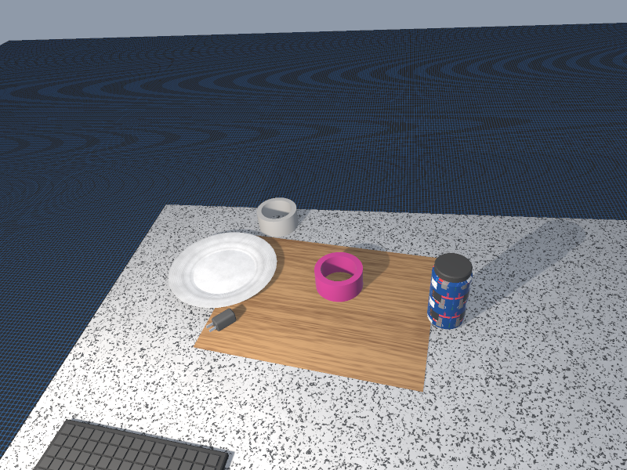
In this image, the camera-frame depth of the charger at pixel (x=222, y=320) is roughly 950 mm.
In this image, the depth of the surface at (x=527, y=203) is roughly 2548 mm.
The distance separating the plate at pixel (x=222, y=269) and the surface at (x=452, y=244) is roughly 537 mm.
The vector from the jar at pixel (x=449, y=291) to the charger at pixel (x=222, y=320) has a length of 441 mm.
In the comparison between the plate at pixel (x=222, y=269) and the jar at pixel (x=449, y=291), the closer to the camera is the jar.
